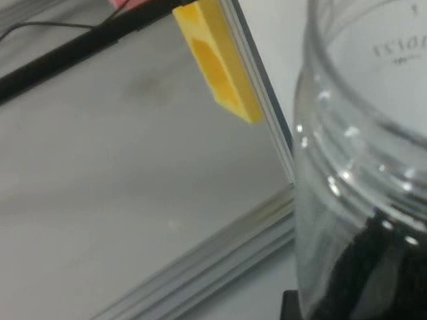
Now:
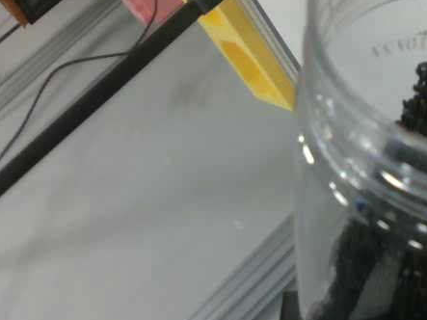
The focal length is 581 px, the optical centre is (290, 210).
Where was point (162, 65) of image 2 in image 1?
[126, 53]
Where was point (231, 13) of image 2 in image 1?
[209, 12]
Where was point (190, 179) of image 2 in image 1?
[132, 172]
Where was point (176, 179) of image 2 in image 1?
[117, 169]
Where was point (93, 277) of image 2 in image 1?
[8, 252]
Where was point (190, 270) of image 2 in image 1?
[113, 263]
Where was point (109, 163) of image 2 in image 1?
[49, 139]
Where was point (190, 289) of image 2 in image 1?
[109, 283]
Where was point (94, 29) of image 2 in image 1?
[62, 3]
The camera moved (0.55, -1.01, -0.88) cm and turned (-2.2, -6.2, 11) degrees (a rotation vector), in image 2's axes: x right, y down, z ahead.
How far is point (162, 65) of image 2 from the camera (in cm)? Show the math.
Same point in image 1: (126, 53)
Lens distortion: small
With the camera's turn undone = (126, 53) rotated by (2.2, 6.2, -11) degrees = (162, 61)
Shift in y = 61 - 65 = -4 px, too small to triangulate
Estimated depth ≈ 201.9 cm
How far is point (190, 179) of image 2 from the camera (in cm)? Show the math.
Same point in image 1: (132, 172)
Lens distortion: small
With the camera's turn undone = (132, 172) rotated by (2.2, 6.2, -11) degrees = (191, 175)
Shift in y = 175 - 179 = -4 px, too small to triangulate
Estimated depth ≈ 139.1 cm
